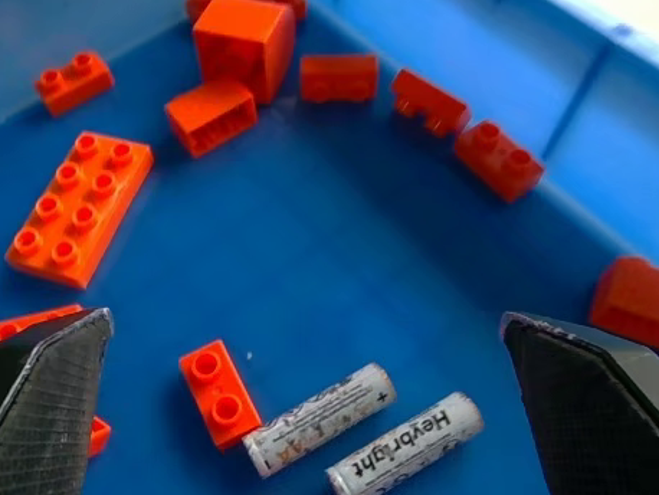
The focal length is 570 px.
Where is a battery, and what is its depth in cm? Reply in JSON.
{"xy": [333, 410], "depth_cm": 16.4}
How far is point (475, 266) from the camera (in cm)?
19.4
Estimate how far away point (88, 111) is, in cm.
23.9
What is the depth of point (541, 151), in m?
0.20
